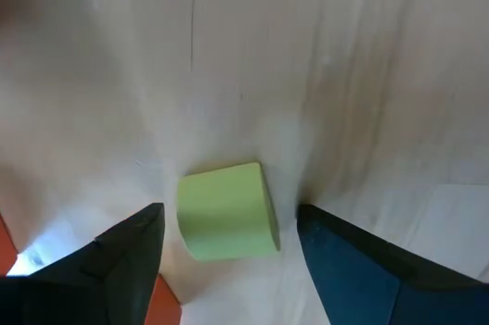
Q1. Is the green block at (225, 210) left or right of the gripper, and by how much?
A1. 0.5 cm to the left

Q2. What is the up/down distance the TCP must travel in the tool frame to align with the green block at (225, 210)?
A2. 1.2 cm up

